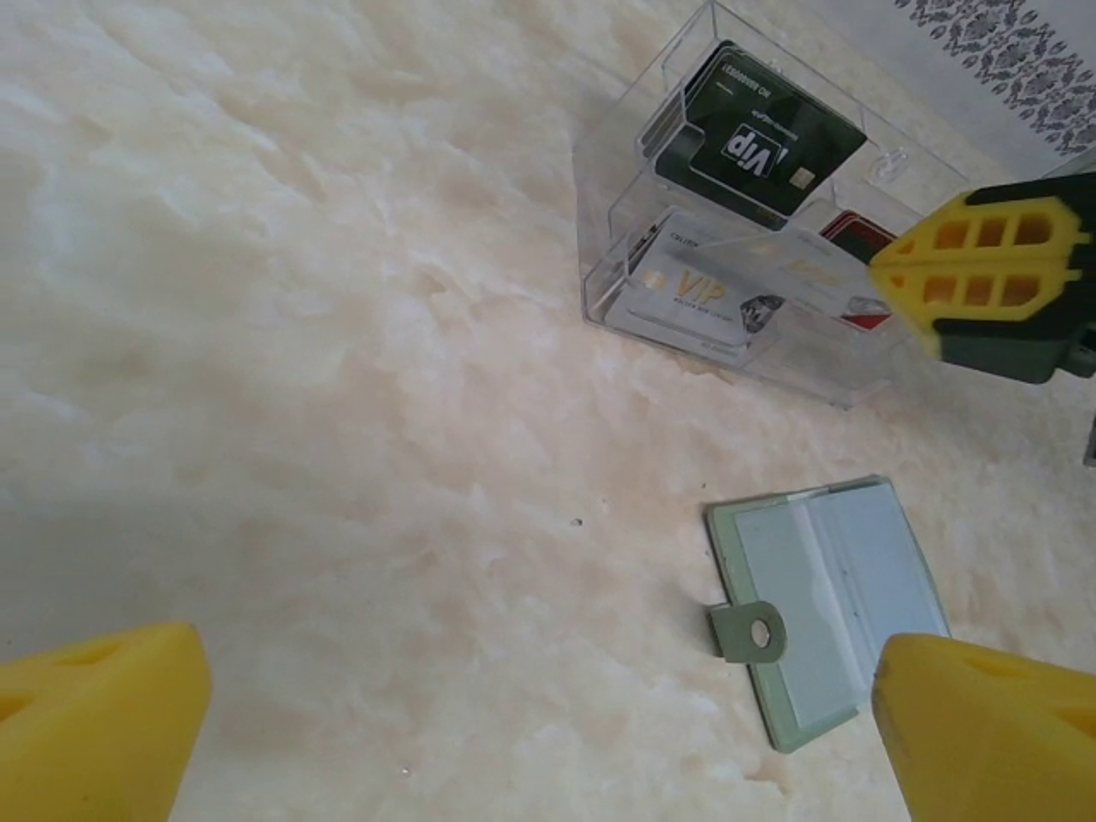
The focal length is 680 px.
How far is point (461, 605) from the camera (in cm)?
22.5
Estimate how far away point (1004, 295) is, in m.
0.206
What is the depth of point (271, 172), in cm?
24.4
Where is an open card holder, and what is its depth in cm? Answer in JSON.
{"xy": [826, 607], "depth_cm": 31.5}
